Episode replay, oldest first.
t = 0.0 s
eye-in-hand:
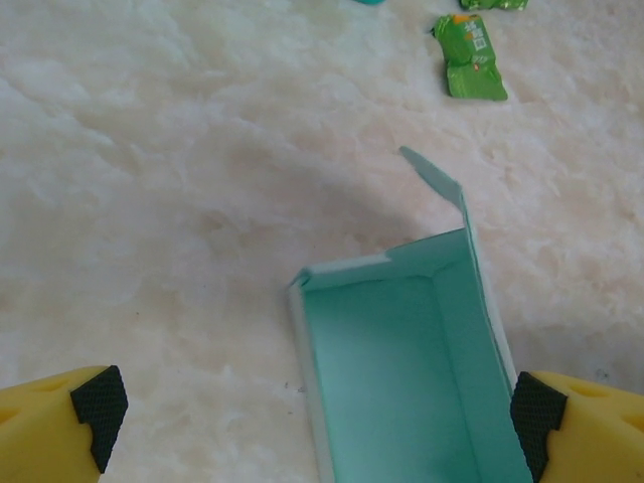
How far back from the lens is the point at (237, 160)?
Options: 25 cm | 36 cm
25 cm
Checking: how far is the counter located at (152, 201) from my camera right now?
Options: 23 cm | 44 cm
23 cm
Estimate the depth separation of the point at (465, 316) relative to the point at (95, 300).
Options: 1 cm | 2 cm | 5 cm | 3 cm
3 cm
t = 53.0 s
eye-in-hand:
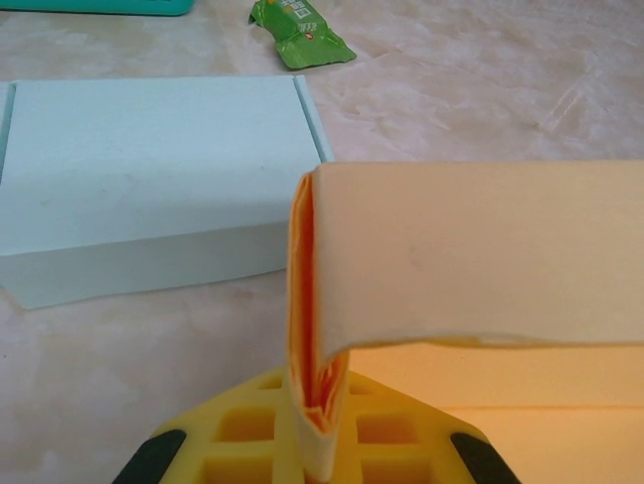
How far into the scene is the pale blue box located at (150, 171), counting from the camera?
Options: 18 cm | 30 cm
18 cm
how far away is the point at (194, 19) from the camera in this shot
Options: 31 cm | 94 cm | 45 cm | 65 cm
31 cm
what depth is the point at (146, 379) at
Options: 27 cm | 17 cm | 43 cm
17 cm
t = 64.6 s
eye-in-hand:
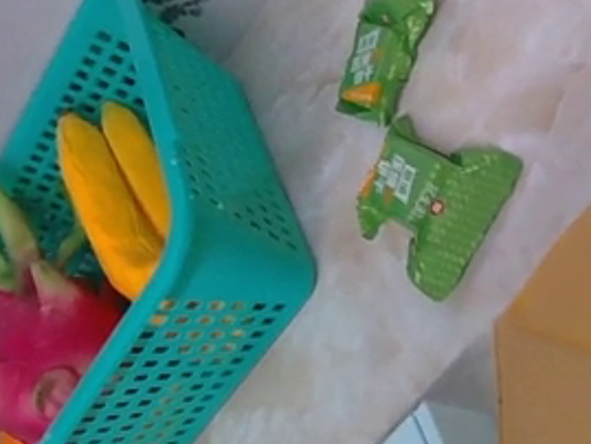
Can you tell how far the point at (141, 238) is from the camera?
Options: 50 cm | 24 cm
50 cm
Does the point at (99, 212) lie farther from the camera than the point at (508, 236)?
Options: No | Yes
Yes
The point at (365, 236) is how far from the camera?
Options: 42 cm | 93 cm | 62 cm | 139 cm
42 cm
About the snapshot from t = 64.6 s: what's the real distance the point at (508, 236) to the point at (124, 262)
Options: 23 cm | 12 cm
23 cm
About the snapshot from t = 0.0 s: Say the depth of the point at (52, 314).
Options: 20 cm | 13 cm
20 cm
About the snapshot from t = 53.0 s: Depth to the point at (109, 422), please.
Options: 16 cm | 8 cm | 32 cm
16 cm
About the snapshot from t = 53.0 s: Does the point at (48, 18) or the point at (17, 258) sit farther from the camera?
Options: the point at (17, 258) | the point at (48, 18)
the point at (48, 18)
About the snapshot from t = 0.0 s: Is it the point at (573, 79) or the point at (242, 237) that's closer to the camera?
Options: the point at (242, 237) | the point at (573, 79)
the point at (242, 237)
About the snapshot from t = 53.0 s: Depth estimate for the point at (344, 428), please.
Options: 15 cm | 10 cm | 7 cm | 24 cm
7 cm
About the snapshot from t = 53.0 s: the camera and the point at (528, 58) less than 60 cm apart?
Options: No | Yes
Yes
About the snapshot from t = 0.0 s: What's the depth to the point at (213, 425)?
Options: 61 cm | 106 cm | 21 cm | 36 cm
21 cm
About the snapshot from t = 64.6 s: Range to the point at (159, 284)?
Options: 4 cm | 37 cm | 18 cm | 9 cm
37 cm
